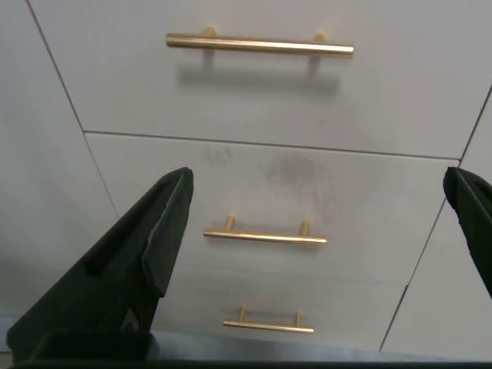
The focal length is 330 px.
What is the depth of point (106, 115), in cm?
33.1
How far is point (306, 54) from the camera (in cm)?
25.6
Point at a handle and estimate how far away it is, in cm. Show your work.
Location: (209, 40)
Edges: (166, 35), (352, 46)
Size in pixels = √((352 - 166)² + (46 - 35)²) = 186 px
Physical size ≈ 14.2 cm
Distance = focal length · physical size / size in pixels = 330 · 14.2 / 186 = 25.2 cm
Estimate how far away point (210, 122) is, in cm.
33.2
